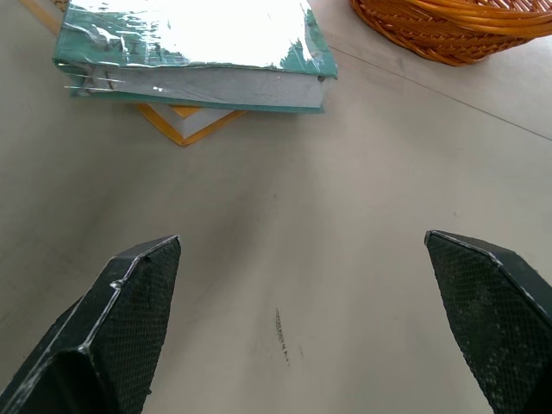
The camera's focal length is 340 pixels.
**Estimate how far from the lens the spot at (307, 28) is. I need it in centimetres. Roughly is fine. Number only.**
23

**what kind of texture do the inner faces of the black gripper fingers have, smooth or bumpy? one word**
bumpy

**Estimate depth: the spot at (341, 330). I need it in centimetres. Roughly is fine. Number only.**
17

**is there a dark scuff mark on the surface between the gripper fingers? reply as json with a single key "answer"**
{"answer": "yes"}

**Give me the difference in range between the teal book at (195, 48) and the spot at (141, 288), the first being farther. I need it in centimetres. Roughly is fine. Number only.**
11

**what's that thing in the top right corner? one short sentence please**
it's a brown woven basket.

